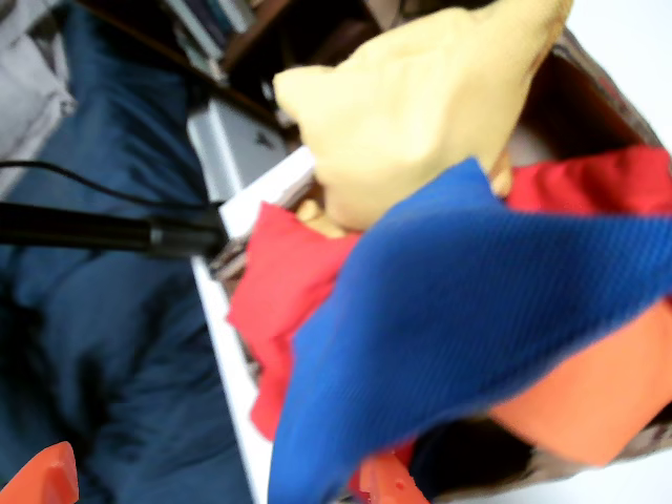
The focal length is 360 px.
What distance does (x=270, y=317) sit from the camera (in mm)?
186

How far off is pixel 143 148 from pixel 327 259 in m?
0.646

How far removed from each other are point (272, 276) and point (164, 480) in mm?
343

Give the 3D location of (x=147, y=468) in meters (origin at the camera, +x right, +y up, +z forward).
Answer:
(-0.207, -0.236, 0.405)

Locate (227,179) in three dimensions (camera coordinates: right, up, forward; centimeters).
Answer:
(-22.9, 16.8, 78.6)

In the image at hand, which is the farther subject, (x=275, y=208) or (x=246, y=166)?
(x=246, y=166)

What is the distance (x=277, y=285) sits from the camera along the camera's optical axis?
0.187m

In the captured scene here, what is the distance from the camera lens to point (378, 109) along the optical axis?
134 mm

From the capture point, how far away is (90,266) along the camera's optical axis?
19.78 inches

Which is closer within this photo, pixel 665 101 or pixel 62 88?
pixel 665 101

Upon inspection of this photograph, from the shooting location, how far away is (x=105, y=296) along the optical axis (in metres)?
0.474

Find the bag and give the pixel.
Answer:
(474, 315)

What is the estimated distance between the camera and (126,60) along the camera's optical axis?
76.3 centimetres

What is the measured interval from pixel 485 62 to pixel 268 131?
92.8cm

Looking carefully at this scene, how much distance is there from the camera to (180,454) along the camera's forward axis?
1.277 feet

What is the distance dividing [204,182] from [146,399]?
0.449m

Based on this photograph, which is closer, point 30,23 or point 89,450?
point 89,450

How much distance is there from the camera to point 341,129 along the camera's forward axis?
139mm
